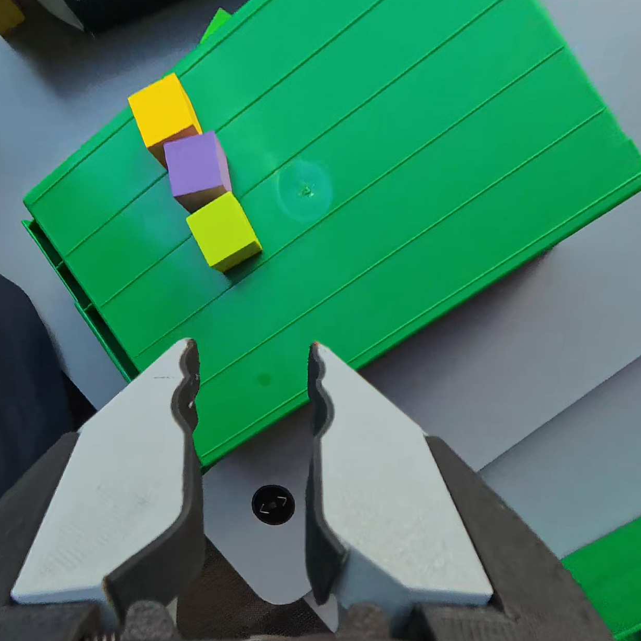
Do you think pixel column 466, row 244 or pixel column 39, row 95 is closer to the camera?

Pixel column 466, row 244 sits closer.

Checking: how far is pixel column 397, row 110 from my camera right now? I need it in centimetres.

23 cm or so.

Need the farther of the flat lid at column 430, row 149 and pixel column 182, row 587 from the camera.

The flat lid at column 430, row 149 lies farther out.

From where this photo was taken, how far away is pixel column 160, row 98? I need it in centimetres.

21 cm or so.

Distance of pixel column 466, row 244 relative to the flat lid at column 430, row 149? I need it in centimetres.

5 cm

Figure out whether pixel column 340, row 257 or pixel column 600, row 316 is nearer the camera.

Pixel column 340, row 257, I think.

